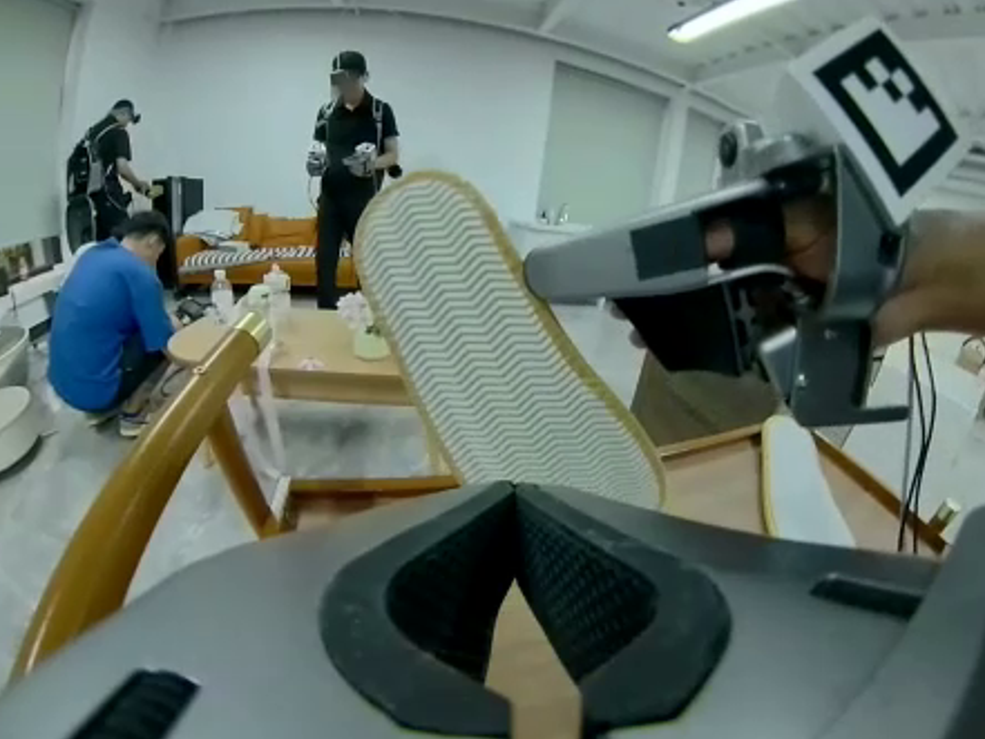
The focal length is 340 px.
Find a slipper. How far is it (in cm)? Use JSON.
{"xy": [499, 349], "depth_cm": 14.5}
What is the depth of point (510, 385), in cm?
14.6
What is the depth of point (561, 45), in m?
2.809
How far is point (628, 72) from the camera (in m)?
3.065
